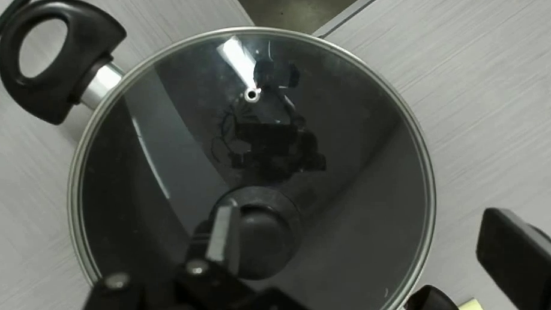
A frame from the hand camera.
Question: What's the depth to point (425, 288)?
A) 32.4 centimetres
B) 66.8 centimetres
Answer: A

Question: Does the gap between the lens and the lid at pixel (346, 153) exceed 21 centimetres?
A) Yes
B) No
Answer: A

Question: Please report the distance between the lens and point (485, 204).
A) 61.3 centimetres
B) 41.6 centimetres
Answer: B

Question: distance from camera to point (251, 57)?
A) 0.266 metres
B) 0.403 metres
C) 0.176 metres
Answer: A

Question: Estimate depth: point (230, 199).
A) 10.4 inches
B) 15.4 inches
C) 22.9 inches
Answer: A

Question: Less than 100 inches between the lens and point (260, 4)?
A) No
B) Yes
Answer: B

